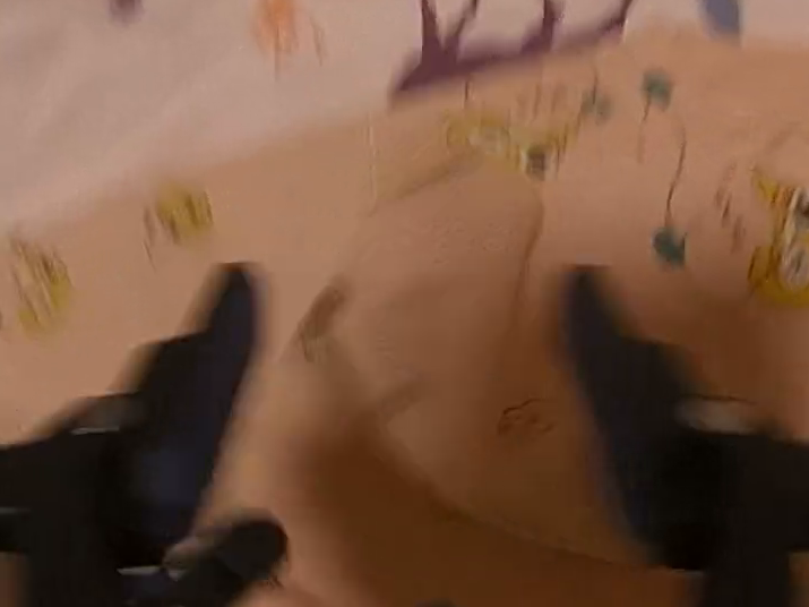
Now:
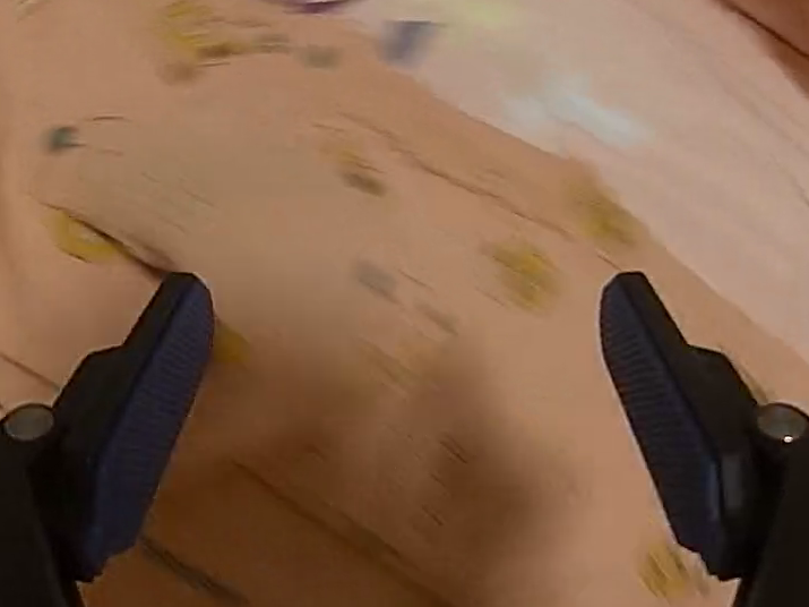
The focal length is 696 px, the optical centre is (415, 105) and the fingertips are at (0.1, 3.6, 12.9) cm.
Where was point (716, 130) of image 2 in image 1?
out of view
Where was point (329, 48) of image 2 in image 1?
[652, 68]
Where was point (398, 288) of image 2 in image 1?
out of view
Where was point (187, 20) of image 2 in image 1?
[480, 141]
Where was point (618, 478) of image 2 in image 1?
out of view
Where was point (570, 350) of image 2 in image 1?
out of view
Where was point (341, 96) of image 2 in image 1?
[708, 117]
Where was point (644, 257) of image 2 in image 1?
out of view
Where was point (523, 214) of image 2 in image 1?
out of view
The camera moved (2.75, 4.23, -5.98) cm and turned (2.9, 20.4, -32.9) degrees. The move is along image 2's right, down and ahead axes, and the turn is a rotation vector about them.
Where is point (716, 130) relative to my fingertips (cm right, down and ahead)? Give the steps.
Match in image 1: out of view, so can't triangulate
Depth ~ 31.2 cm
Right of the camera ~ 14.5 cm
Down from the camera ~ 1.2 cm
From the fingertips = (right, down, depth) - fingertips = (14.5, 1.2, 31.2) - (0.1, 3.6, 12.9) = (14.4, -2.4, 18.3) cm
If I closed now, would that point be between the fingertips? no
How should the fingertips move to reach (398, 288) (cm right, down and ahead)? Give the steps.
Match in image 1: out of view, so can't triangulate
Depth ~ 22.1 cm
Right of the camera = (x - centre x) * depth / focal length = (398 - 415) * 22.1 / 696 = -0.5 cm
Down from the camera = (y - centre y) * depth / focal length = (288 - 105) * 22.1 / 696 = 5.8 cm
From the fingertips = (right, down, depth) - fingertips = (-0.5, 5.8, 22.1) - (0.1, 3.6, 12.9) = (-0.6, 2.2, 9.2) cm
If I closed now, would that point be between the fingertips? no
